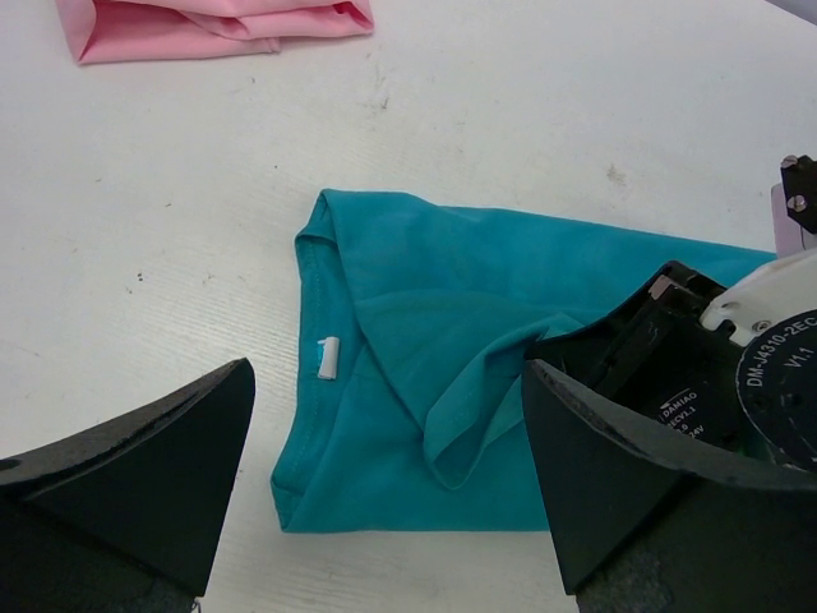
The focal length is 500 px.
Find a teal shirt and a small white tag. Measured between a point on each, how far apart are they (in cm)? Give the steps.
Teal shirt: pixel (435, 296), depth ~ 33.6 cm
Small white tag: pixel (329, 345), depth ~ 32.0 cm
Offset in the image plane ~ 7.5 cm
Depth offset = 33.6 - 32.0 = 1.6 cm
Total distance = sqrt(offset in the image plane**2 + depth offset**2) = sqrt(7.5**2 + 1.6**2) = 7.7 cm
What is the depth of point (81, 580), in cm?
7.1
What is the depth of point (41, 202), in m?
0.31
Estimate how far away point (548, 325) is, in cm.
33.4
